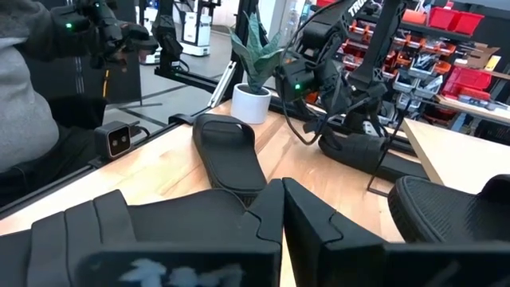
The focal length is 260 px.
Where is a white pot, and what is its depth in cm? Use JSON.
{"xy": [250, 104], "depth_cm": 61.0}
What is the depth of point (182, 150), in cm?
47.3
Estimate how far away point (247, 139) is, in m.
0.483
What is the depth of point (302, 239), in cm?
7.4
